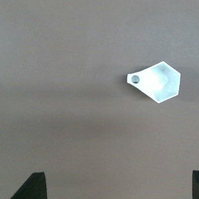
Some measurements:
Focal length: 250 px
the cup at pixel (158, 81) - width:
3.8 inches
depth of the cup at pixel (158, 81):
22.7 inches
